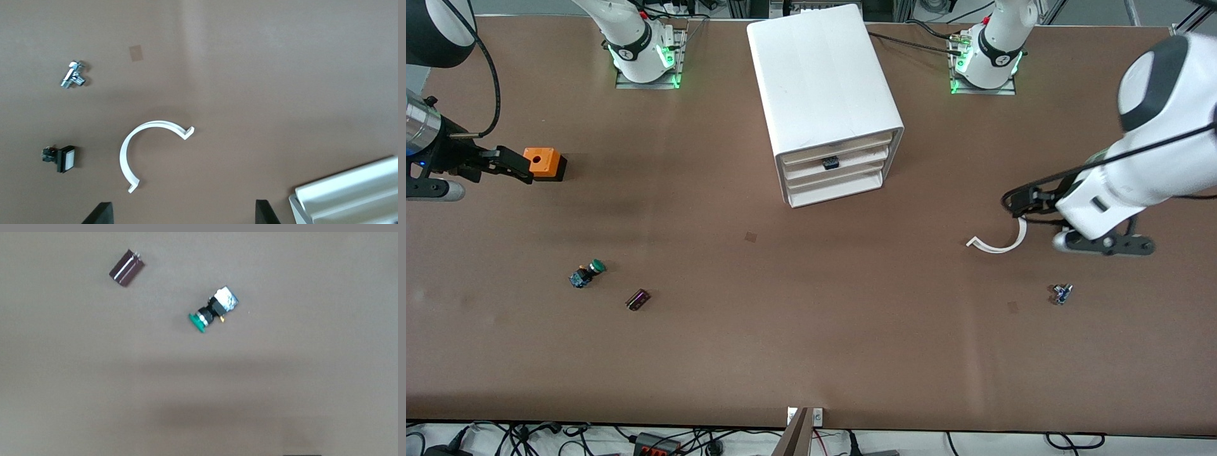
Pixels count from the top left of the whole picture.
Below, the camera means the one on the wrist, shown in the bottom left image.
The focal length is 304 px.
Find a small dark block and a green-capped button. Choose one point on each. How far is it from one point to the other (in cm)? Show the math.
Small dark block: pixel (126, 267), depth: about 47.2 cm
Green-capped button: pixel (212, 312), depth: about 48.7 cm
Offset in the image plane: about 15.1 cm
Depth offset = 48.7 - 47.2 = 1.5 cm
Distance = sqrt(offset in the image plane^2 + depth offset^2) = sqrt(15.1^2 + 1.5^2) = 15.2 cm
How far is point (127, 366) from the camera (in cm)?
52.2
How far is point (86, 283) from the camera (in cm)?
49.5
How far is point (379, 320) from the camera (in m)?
0.512
